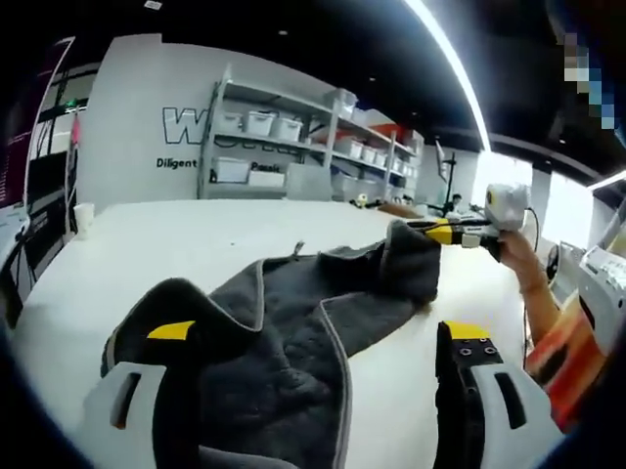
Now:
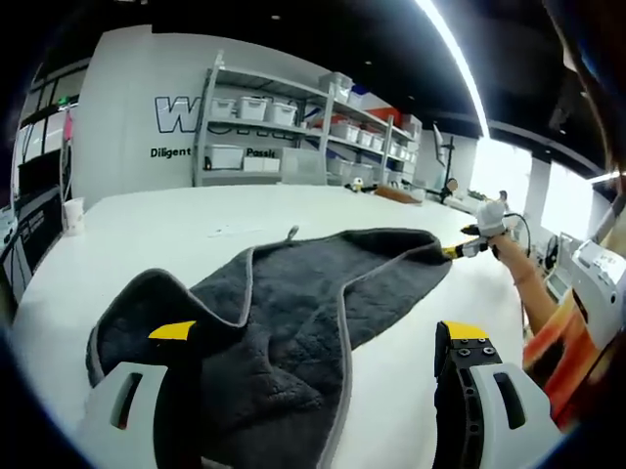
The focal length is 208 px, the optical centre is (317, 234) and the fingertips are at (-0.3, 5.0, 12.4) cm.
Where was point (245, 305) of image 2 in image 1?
[259, 311]
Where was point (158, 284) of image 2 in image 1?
[180, 291]
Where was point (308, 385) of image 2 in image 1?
[317, 384]
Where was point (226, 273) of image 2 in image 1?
[238, 282]
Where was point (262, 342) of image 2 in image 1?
[278, 346]
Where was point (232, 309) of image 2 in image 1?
[247, 315]
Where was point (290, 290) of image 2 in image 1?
[299, 300]
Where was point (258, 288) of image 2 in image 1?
[266, 298]
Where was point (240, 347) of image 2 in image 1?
[255, 350]
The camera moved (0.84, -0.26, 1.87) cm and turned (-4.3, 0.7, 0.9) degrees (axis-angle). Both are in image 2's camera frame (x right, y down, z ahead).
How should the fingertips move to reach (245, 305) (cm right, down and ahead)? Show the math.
Same point in image 1: (259, 311)
Lens distortion: too large to triangulate
Estimated depth: about 20.1 cm
Right of the camera: about -7.5 cm
Down from the camera: about 7.5 cm
Offset = (right, down, depth) - fingertips = (-7.5, 7.5, 20.1) - (-0.3, 5.0, 12.4) = (-7.2, 2.5, 7.7) cm
Between the fingers? no
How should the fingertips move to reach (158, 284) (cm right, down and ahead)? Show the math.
Same point in image 1: (180, 291)
Lens distortion: too large to triangulate
Estimated depth: about 12.7 cm
Right of the camera: about -12.7 cm
Down from the camera: about 4.0 cm
Offset = (right, down, depth) - fingertips = (-12.7, 4.0, 12.7) - (-0.3, 5.0, 12.4) = (-12.4, -1.0, 0.3) cm
Between the fingers? no
